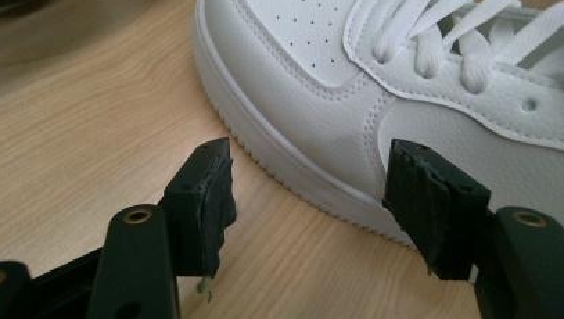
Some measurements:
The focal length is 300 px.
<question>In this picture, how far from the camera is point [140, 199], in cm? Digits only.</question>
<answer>13.5</answer>
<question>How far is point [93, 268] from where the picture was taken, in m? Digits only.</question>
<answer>0.066</answer>
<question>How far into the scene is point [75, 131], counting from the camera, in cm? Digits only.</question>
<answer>13.9</answer>
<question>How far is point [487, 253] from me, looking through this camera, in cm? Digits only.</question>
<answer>6.8</answer>
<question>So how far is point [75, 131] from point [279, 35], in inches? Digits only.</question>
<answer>4.1</answer>
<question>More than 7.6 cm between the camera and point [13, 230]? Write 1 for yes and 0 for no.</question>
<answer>1</answer>
